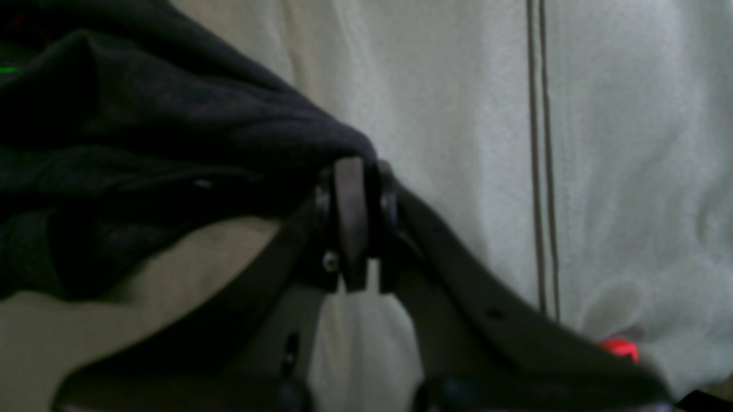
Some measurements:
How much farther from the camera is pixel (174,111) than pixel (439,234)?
About 1.9 inches.
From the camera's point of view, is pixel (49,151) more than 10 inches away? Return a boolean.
False
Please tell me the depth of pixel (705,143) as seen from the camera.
7.1 inches from the camera.
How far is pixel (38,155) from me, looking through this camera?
About 5.2 inches.
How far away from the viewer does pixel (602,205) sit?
It's roughly 6.7 inches from the lens.
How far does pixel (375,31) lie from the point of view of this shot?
That's 6.3 inches.
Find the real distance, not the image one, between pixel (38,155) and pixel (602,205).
It comes to 10.7 inches.
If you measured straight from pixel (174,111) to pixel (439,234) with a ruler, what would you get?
Somewhere around 4.6 inches.
